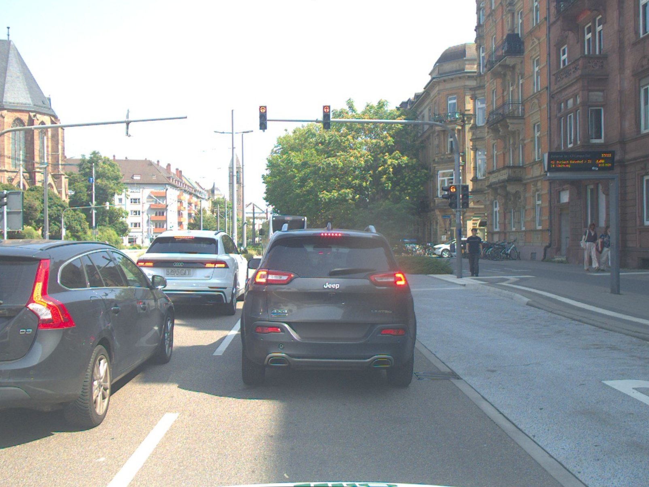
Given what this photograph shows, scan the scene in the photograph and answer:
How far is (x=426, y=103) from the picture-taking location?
70.1 metres

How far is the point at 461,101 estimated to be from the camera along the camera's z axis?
6138cm

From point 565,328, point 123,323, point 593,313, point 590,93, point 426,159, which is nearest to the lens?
point 123,323

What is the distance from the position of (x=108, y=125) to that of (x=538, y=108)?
24.2 m

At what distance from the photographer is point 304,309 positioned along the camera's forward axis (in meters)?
6.29

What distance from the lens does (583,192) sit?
31.1 m

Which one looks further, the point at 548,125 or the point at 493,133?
the point at 493,133

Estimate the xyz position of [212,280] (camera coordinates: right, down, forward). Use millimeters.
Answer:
(-2133, 676, 12423)

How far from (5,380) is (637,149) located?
2689cm

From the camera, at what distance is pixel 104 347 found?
5.45 metres

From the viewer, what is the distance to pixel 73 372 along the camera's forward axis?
4779mm

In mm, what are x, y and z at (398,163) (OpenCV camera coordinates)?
(7000, -7216, 61956)

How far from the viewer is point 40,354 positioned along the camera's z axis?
15.2 ft

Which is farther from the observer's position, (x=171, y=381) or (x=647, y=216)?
(x=647, y=216)

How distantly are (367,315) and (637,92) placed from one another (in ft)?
80.2

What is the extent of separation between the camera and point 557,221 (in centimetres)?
3491

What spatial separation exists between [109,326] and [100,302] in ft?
1.31

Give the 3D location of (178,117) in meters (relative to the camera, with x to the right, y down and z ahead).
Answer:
(-5.14, -4.22, 22.98)

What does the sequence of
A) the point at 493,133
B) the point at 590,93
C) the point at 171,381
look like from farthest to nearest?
the point at 493,133
the point at 590,93
the point at 171,381

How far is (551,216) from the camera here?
3535cm

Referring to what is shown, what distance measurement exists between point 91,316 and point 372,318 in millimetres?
2644

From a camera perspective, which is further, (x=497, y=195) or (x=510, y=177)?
(x=497, y=195)

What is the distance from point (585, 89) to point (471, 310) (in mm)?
18505
